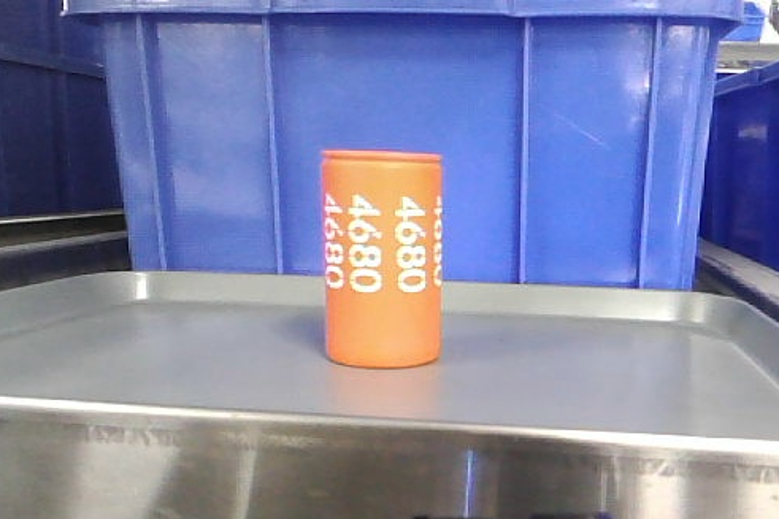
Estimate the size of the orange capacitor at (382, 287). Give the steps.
Actual size ≈ 8.0 cm
Opposite edges: (382, 151), (382, 367)
Apparent size = 367 − 151 = 216 px
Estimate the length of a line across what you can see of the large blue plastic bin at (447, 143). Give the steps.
Actual size ≈ 32.2 cm
Opposite edges: (119, 143), (705, 143)
Apparent size = 705 − 119 = 586 px
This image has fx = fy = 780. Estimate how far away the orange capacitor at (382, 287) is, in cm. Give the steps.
Depth = focal length × actual size / apparent size = 780 × 8.0 / 216 = 28.9 cm
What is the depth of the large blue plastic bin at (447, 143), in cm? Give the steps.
Depth = focal length × actual size / apparent size = 780 × 32.2 / 586 = 42.9 cm
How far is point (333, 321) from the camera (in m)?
0.304
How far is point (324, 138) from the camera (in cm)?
42.8
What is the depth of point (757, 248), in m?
0.653
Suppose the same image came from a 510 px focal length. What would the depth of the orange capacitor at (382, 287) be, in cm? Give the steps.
Depth = focal length × actual size / apparent size = 510 × 8.0 / 216 = 18.9 cm
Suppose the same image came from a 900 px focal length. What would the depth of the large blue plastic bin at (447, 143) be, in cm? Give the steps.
Depth = focal length × actual size / apparent size = 900 × 32.2 / 586 = 49.5 cm
